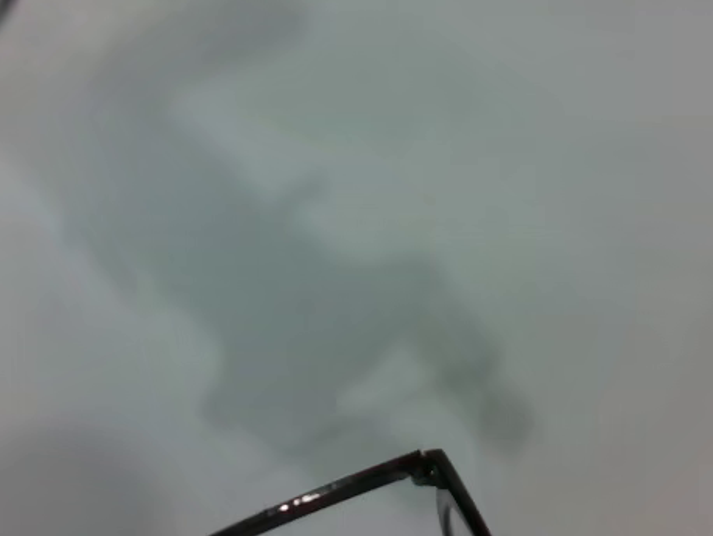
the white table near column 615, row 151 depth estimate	38.2cm
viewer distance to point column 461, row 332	33.1cm
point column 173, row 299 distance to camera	34.1cm
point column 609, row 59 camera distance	41.4cm
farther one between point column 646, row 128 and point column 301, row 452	Point column 646, row 128
